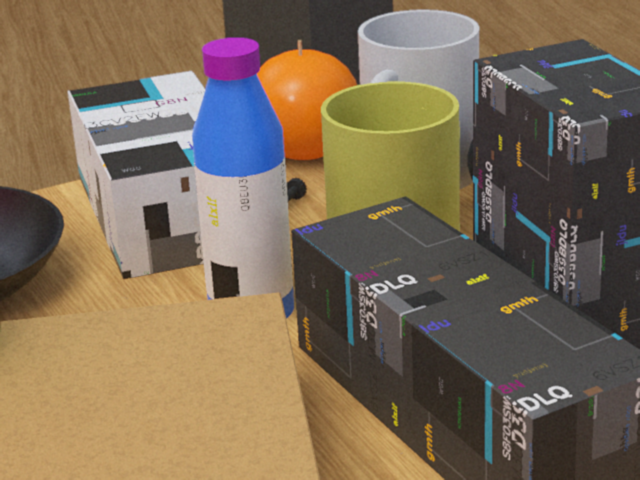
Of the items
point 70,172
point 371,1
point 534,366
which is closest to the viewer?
point 534,366

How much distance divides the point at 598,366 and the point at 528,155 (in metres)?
0.117

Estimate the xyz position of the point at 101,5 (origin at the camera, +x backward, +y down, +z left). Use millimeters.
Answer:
(-3806, -618, 576)

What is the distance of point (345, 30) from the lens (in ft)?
7.275

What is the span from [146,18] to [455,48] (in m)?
2.854

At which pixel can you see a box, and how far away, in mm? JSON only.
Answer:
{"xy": [562, 174], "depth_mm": 665}

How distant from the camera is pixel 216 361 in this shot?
2.243 feet

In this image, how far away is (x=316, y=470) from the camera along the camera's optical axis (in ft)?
1.978

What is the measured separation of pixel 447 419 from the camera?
664mm

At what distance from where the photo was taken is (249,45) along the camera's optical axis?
2.517ft

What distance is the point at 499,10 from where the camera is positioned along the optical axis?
3609 mm

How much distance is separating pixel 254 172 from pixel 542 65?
16.5 centimetres

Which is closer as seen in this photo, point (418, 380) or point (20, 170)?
point (418, 380)

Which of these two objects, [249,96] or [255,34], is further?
[255,34]

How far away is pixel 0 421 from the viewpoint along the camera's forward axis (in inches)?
25.48

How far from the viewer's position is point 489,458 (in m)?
0.638

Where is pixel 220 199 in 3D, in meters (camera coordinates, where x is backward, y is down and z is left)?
(-0.782, -0.022, 0.054)

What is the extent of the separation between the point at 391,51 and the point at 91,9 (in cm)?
297.0
